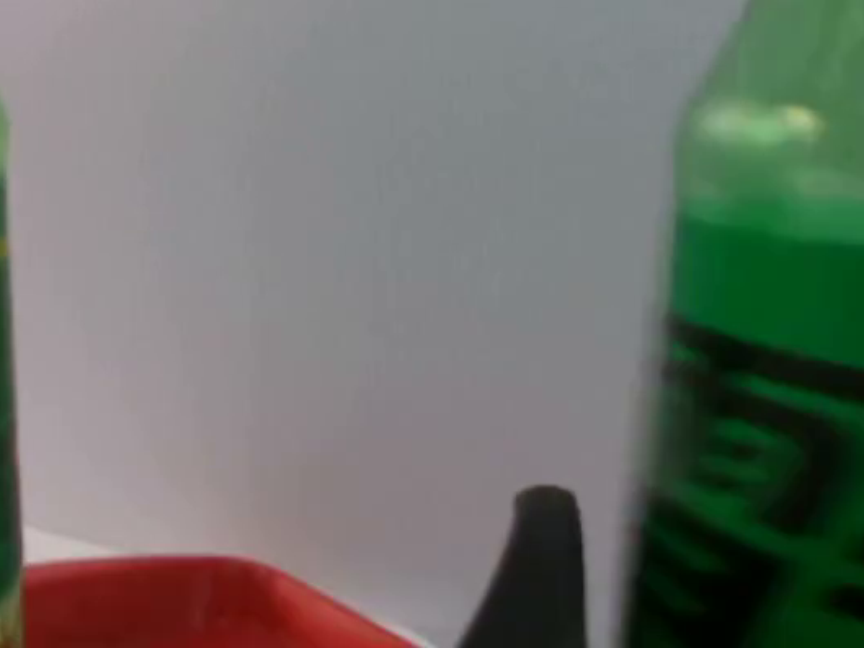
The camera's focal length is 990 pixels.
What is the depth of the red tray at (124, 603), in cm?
28.7
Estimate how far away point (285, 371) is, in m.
0.34
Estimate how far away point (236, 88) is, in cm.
32.9
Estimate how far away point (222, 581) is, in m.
0.32
